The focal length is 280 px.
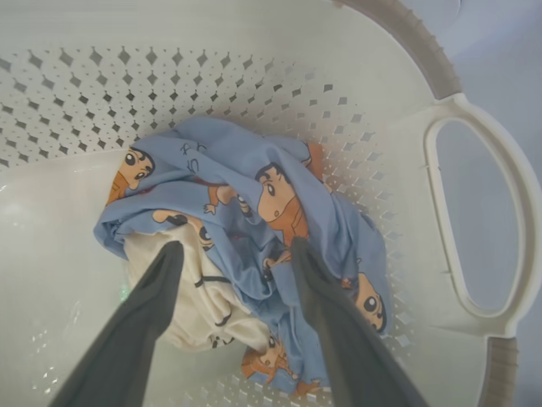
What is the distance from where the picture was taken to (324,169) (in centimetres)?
20.5

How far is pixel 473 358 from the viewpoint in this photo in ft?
0.45

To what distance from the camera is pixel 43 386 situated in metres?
0.16

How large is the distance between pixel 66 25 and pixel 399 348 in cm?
22.5

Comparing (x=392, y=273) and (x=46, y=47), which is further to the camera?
(x=392, y=273)

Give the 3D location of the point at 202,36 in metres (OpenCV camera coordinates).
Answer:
(-0.030, -0.074, 0.116)

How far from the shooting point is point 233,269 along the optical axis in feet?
0.48

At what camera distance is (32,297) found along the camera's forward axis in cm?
15.7

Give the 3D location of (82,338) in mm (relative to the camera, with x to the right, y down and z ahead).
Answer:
(-124, 90, 170)

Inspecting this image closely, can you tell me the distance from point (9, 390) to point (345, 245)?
22.1 centimetres

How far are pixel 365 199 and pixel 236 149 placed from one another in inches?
3.57

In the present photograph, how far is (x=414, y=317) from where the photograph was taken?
6.40 inches

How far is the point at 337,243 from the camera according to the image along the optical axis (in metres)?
0.16

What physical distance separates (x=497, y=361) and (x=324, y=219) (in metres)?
0.10

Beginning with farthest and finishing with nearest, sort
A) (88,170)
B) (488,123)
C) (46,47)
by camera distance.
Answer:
(88,170), (488,123), (46,47)

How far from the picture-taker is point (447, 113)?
139 mm

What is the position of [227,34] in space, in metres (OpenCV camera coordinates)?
(-0.020, -0.076, 0.119)

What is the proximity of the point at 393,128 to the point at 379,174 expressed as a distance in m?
0.03

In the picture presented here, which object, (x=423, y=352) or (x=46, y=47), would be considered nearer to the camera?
(x=46, y=47)

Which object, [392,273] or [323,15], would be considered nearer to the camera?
[323,15]

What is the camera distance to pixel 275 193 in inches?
5.84

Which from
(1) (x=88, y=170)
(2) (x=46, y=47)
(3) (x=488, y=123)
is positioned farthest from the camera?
(1) (x=88, y=170)

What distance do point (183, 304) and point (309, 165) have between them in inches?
4.76
